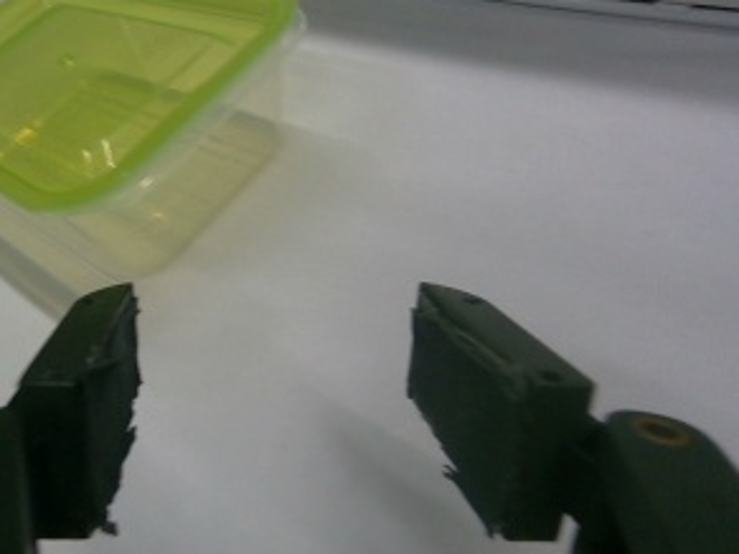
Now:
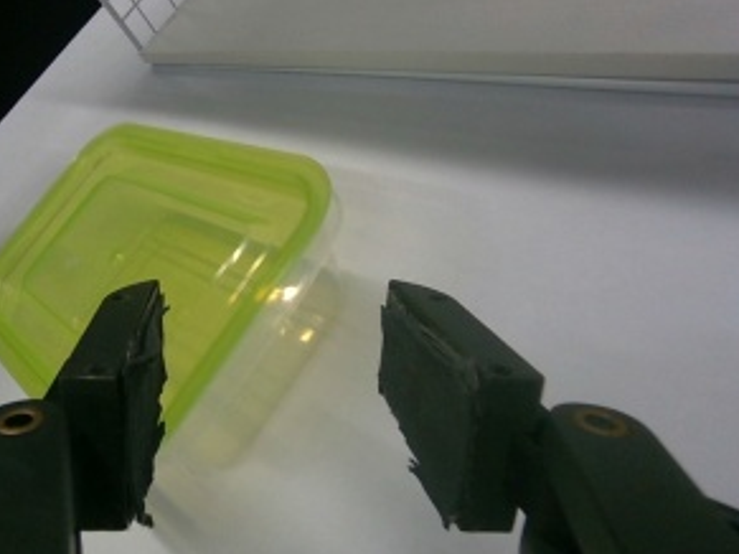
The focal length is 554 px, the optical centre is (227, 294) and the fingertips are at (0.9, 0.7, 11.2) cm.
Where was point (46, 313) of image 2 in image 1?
out of view
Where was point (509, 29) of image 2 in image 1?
out of view
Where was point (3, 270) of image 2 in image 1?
out of view
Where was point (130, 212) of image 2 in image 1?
[82, 35]
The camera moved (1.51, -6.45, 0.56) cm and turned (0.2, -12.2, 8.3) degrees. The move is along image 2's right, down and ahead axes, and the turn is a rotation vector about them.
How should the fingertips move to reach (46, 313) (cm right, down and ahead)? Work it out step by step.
In image 1: out of view, so can't triangulate
Estimated depth ≈ 21.9 cm
Right of the camera = (x - centre x) * depth / focal length = (46 - 227) * 21.9 / 554 = -7.2 cm
Down from the camera = (y - centre y) * depth / focal length = (313 - 294) * 21.9 / 554 = 0.8 cm
From the fingertips = (right, down, depth) - fingertips = (-7.2, 0.8, 21.9) - (0.9, 0.7, 11.2) = (-8.1, 0.1, 10.7) cm
Would the fingertips close on that exact spot? no
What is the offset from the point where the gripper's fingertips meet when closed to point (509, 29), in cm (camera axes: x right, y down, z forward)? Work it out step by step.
In image 1: out of view, so can't triangulate
Estimated depth ≈ 20.6 cm
Right of the camera ≈ 10.6 cm
Down from the camera ≈ -10.0 cm
From the fingertips = (right, down, depth) - fingertips = (10.6, -10.0, 20.6) - (0.9, 0.7, 11.2) = (9.7, -10.7, 9.4) cm
Would the fingertips close on that exact spot? no
